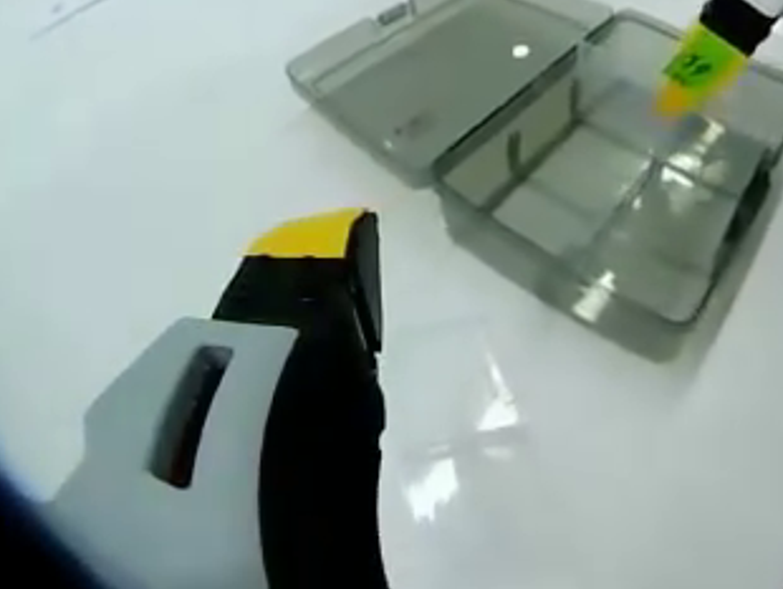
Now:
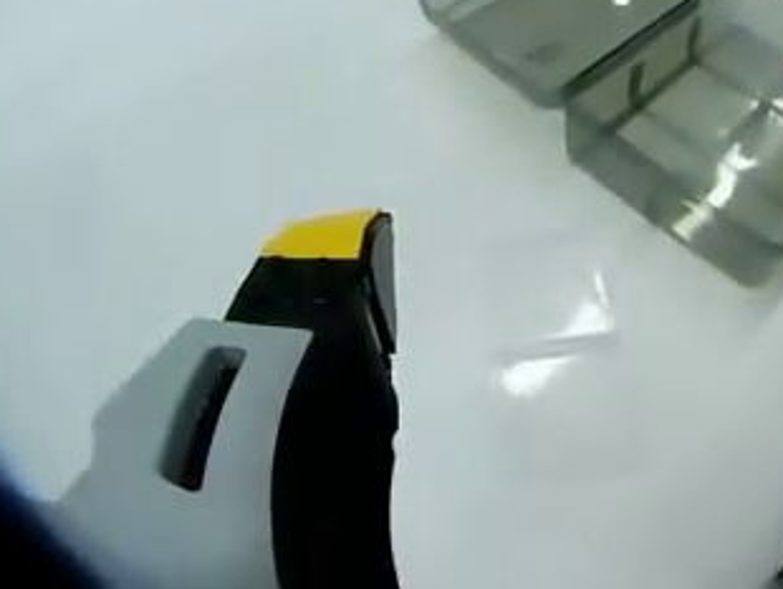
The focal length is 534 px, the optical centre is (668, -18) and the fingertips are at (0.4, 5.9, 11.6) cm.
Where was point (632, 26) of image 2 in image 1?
[508, 90]
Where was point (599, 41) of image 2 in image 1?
[473, 110]
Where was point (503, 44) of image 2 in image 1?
[373, 118]
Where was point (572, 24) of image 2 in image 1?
[443, 92]
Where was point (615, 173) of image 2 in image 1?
[499, 255]
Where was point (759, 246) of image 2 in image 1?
[664, 321]
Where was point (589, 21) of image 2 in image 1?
[460, 88]
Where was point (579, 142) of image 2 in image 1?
[458, 223]
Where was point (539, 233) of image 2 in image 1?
[425, 324]
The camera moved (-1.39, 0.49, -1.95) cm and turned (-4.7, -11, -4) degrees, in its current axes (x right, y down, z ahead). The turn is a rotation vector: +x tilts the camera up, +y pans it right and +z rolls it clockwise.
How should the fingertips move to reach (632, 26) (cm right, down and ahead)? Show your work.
Same point in image 1: (508, 90)
Lens distortion: too large to triangulate
Depth by eye ≈ 29.1 cm
Right of the camera = (x - centre x) × depth / focal length = (632 - 668) × 29.1 / 534 = -2.0 cm
Down from the camera = (y - centre y) × depth / focal length = (26 - (-18)) × 29.1 / 534 = 2.4 cm
From the fingertips = (right, down, depth) - fingertips = (-2.0, 2.4, 29.1) - (0.4, 5.9, 11.6) = (-2.4, -3.5, 17.5) cm
Would closing now pinch that exact spot? no
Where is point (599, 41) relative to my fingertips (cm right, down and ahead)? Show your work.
Same point in image 1: (473, 110)
Lens distortion: too large to triangulate
Depth by eye ≈ 27.6 cm
Right of the camera = (x - centre x) × depth / focal length = (599 - 668) × 27.6 / 534 = -3.6 cm
Down from the camera = (y - centre y) × depth / focal length = (41 - (-18)) × 27.6 / 534 = 3.0 cm
From the fingertips = (right, down, depth) - fingertips = (-3.6, 3.0, 27.6) - (0.4, 5.9, 11.6) = (-4.0, -2.9, 16.0) cm
Would closing now pinch that exact spot? no
